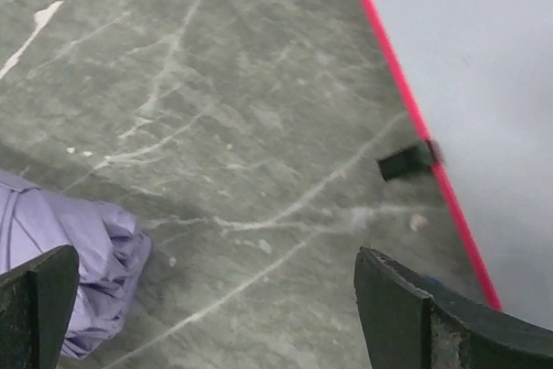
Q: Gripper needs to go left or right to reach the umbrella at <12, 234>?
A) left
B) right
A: A)
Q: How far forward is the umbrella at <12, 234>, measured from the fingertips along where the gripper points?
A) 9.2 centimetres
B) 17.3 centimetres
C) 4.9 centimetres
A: C)
